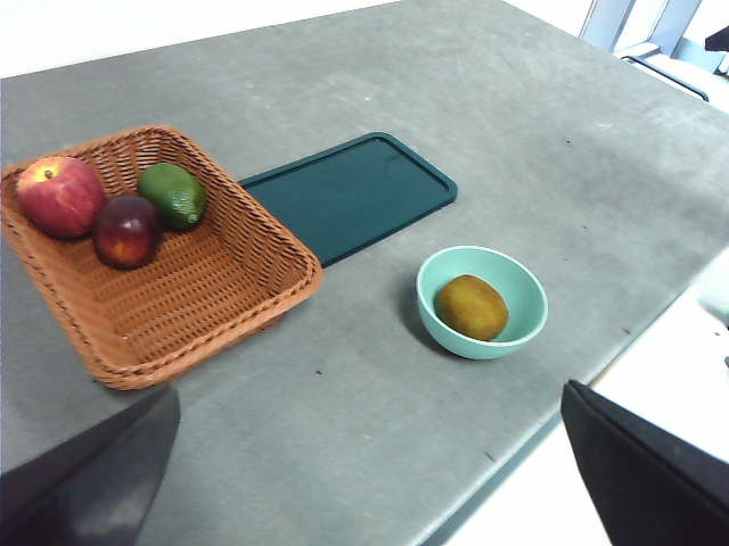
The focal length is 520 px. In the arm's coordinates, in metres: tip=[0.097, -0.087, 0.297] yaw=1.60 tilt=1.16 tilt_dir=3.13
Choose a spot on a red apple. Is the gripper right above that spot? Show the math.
Red apple: pixel (62, 198)
Going straight down, the gripper lands: below the picture
Error right in the picture ~ -0.259 m
Error up in the picture ~ 0.310 m
Picture right, in the arm's axes = (cos(yaw), sin(yaw)) = (cos(1.60), sin(1.60)) = (-0.029, 1.000)
Picture up, in the arm's axes = (-sin(yaw), cos(yaw)) = (-1.000, -0.029)
Move = error right * picture right + error up * picture up = -0.259 * (-0.029, 1.000) + 0.310 * (-1.000, -0.029) = (-0.302, -0.268) m
Goal = tip + move = (0.097, -0.087) + (-0.302, -0.268) = (-0.205, -0.355) m
Distance to move = sqrt((-0.302)**2 + (-0.268)**2) = 0.404 m
Lined up (within 0.02 m)? 0.404 >= 0.02, so no
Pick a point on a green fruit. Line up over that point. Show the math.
Green fruit: pixel (173, 190)
Going straight down, the gripper lands: below the picture
Error right in the picture ~ -0.173 m
Error up in the picture ~ 0.346 m
Picture right, in the arm's axes = (cos(yaw), sin(yaw)) = (cos(1.60), sin(1.60)) = (-0.029, 1.000)
Picture up, in the arm's axes = (-sin(yaw), cos(yaw)) = (-1.000, -0.029)
Move = error right * picture right + error up * picture up = -0.173 * (-0.029, 1.000) + 0.346 * (-1.000, -0.029) = (-0.341, -0.183) m
Goal = tip + move = (0.097, -0.087) + (-0.341, -0.183) = (-0.244, -0.270) m
Distance to move = sqrt((-0.341)**2 + (-0.183)**2) = 0.387 m
Already lined up (within 0.02 m)? 0.387 >= 0.02, so no
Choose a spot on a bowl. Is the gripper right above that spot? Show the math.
Bowl: pixel (519, 289)
Going straight down, the gripper lands: below the picture
Error right in the picture ~ 0.170 m
Error up in the picture ~ 0.288 m
Picture right, in the arm's axes = (cos(yaw), sin(yaw)) = (cos(1.60), sin(1.60)) = (-0.029, 1.000)
Picture up, in the arm's axes = (-sin(yaw), cos(yaw)) = (-1.000, -0.029)
Move = error right * picture right + error up * picture up = 0.170 * (-0.029, 1.000) + 0.288 * (-1.000, -0.029) = (-0.293, 0.162) m
Goal = tip + move = (0.097, -0.087) + (-0.293, 0.162) = (-0.196, 0.075) m
Distance to move = sqrt((-0.293)**2 + 0.162**2) = 0.335 m
Lined up (within 0.02 m)? 0.335 >= 0.02, so no
